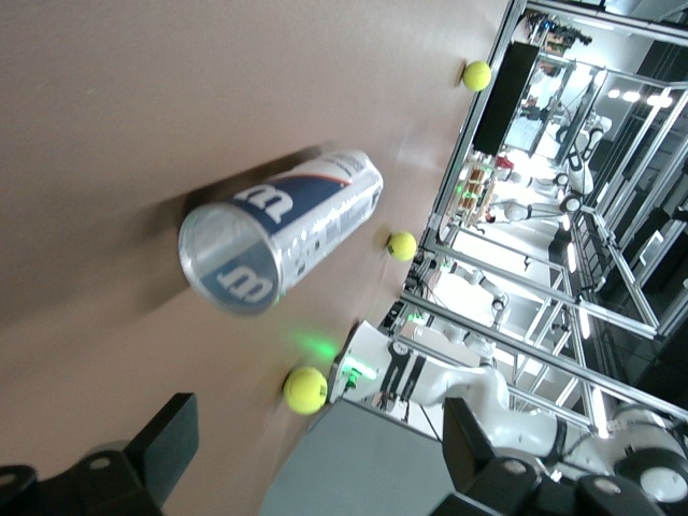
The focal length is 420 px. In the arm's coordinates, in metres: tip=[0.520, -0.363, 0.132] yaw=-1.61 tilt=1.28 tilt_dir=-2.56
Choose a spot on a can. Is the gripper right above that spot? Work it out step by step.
Can: pixel (285, 237)
Where the gripper would land: (67, 286)
Error right in the image ≈ 0.092 m
Error up in the image ≈ -0.034 m, after correcting for the viewing angle (in raw pixels, the point is above the landing spot)
Image right, in the arm's axes = (cos(yaw), sin(yaw)) = (cos(-1.61), sin(-1.61)) = (-0.039, -0.999)
Image up, in the arm's axes = (-sin(yaw), cos(yaw)) = (0.999, -0.039)
Move = error right * image right + error up * image up = 0.092 * (-0.039, -0.999) + (-0.034) * (0.999, -0.039) = (-0.038, -0.091) m
New position = tip + move = (0.520, -0.363) + (-0.038, -0.091) = (0.482, -0.454) m
Distance to move = sqrt((-0.038)^2 + (-0.091)^2) = 0.099 m
Lined up (within 0.02 m)? 0.099 >= 0.02, so no
